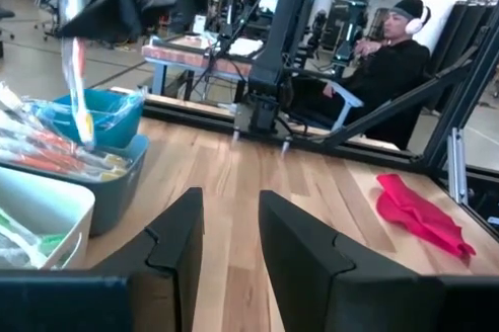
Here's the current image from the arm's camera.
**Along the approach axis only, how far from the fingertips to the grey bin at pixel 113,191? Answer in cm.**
20.7 cm or so.

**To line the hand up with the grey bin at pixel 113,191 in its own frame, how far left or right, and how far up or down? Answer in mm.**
Move the gripper 102 mm left and 98 mm down.

